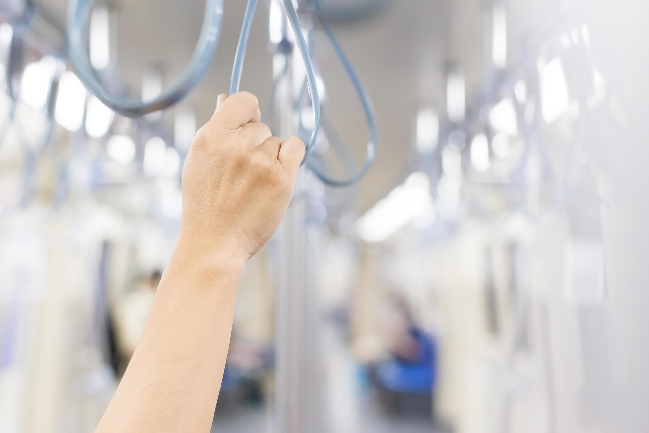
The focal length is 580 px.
Query: How far should the jaws open to grab the blue hanging handle seen at (365,110)? Round it.
Result: Best guess: 9 centimeters.
Query: Estimate the camera's range to the blue hanging handle seen at (365,110). Round it.
Result: About 63 centimeters.
